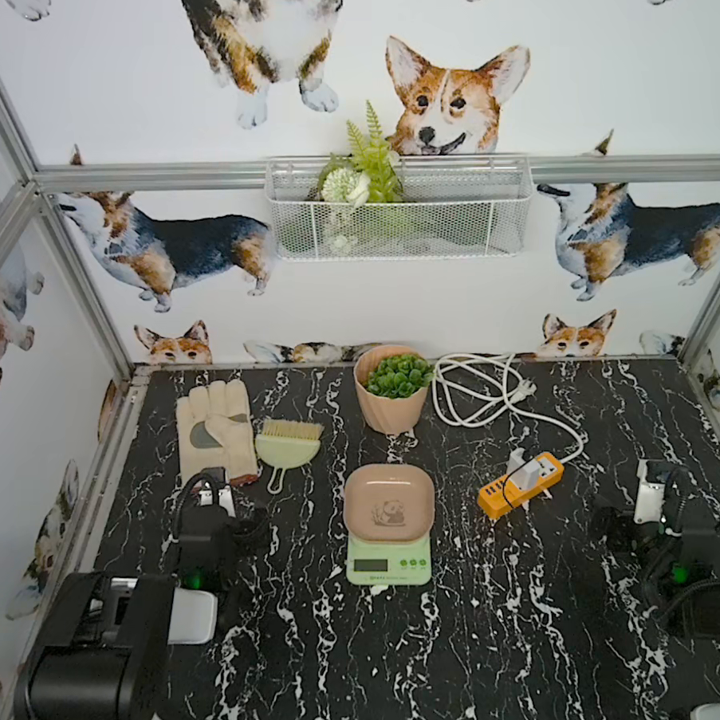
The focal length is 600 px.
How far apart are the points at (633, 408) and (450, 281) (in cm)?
43.9
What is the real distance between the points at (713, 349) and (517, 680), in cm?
79.6
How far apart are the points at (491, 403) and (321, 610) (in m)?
0.513
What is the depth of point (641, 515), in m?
0.848
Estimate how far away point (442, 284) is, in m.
1.143
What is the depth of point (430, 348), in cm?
126.2
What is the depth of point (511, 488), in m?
1.013
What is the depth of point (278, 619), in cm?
90.3
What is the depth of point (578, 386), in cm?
120.7
